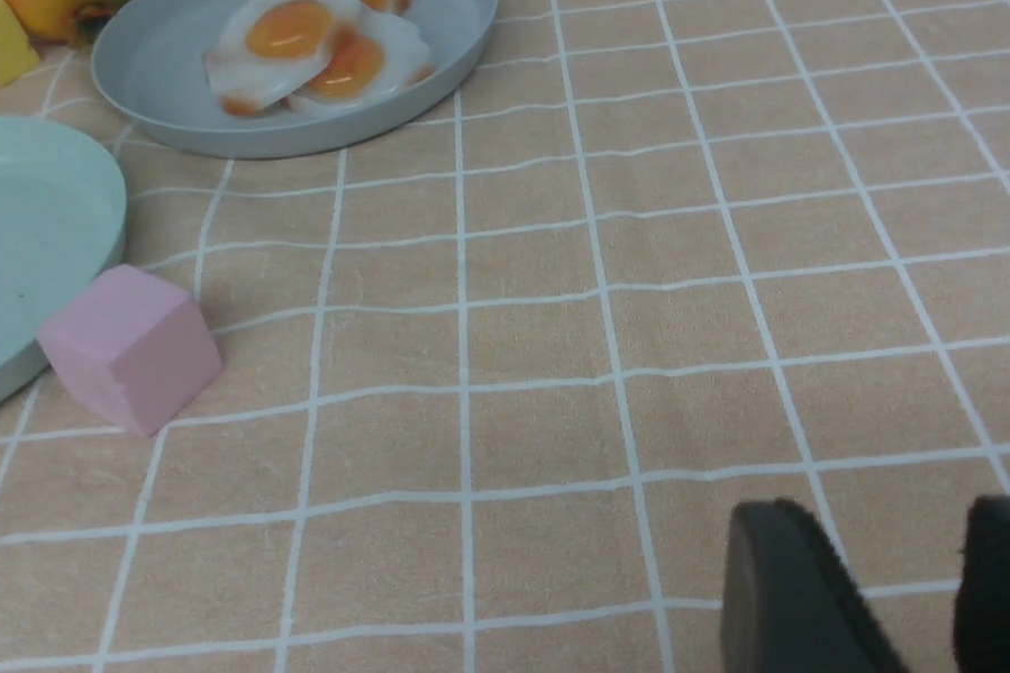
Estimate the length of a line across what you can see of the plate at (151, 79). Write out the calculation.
True size ≈ 18.2 cm
Edge pixels: (93, 78), (495, 11)
Size in the image = √((495 − 93)² + (78 − 11)²) = 408 px
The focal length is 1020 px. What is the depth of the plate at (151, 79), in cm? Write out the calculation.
Distance = focal length × true size / size in the image = 1020 × 18.2 / 408 = 45.5 cm
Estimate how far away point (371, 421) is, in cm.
30.8
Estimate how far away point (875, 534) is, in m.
0.26
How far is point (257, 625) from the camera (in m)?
0.27
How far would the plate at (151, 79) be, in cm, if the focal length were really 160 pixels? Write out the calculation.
Distance = focal length × true size / size in the image = 160 × 18.2 / 408 = 7.1 cm
